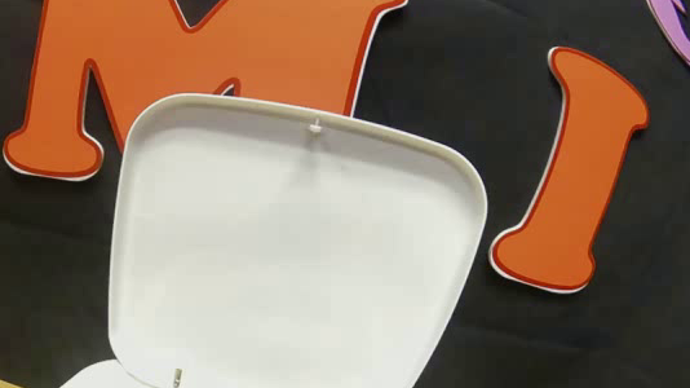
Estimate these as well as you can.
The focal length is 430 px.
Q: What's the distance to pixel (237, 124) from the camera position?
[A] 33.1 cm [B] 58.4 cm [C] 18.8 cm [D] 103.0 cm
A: C
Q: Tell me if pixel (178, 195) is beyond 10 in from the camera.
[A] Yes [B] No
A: B
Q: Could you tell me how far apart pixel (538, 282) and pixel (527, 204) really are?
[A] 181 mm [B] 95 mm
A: B
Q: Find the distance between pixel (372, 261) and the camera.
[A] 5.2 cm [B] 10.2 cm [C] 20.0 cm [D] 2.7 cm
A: C
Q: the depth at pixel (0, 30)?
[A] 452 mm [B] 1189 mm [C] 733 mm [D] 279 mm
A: D
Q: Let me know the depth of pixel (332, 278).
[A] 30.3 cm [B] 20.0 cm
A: B
